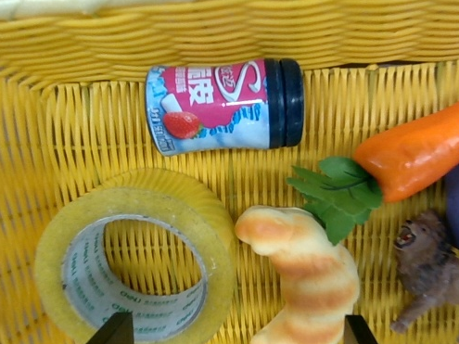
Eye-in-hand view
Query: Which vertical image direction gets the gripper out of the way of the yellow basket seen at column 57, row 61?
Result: down
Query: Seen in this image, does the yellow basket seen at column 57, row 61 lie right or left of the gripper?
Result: left
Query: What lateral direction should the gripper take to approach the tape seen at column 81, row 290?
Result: left
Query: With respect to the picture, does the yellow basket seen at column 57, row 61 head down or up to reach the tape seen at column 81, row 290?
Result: down
